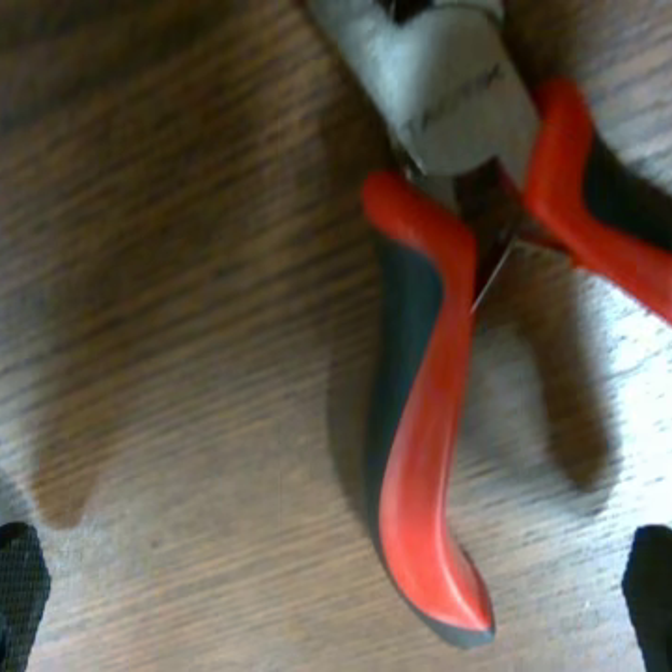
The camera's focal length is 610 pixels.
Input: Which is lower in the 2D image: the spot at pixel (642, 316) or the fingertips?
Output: In the 2D image, the fingertips appear lower than the spot at pixel (642, 316).
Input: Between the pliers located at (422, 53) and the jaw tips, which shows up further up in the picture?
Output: In the picture, the pliers located at (422, 53) appears further up.
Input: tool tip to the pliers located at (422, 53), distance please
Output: The pliers located at (422, 53) is 72mm away.
